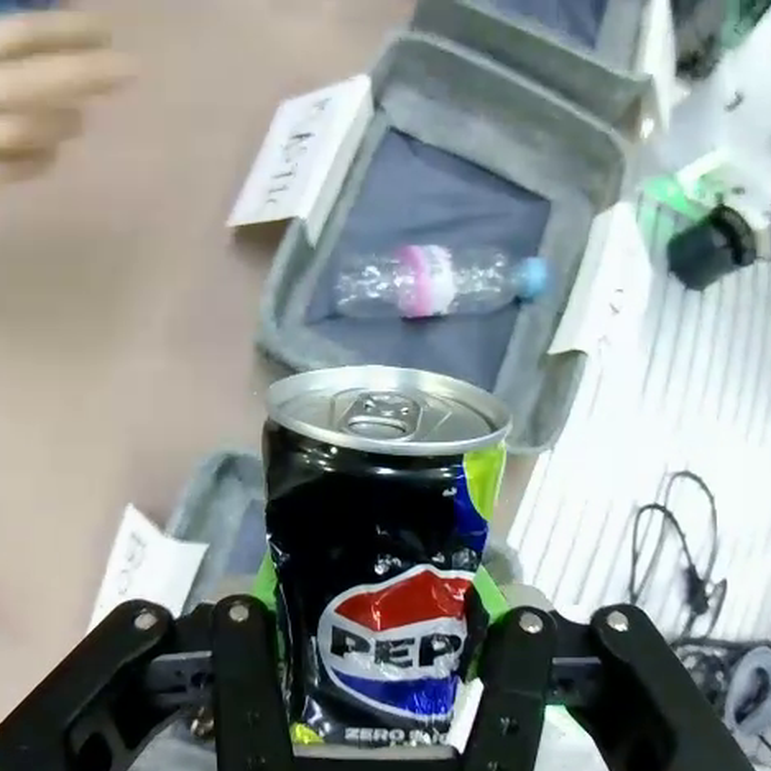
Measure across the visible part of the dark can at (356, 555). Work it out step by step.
Actual size ~ 4.3 cm
Endpoints: (272, 555), (482, 555)
Size in pixels = 482 - 272 = 210 px
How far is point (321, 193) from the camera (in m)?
0.386
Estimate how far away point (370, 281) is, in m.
0.434
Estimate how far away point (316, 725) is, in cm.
12.0
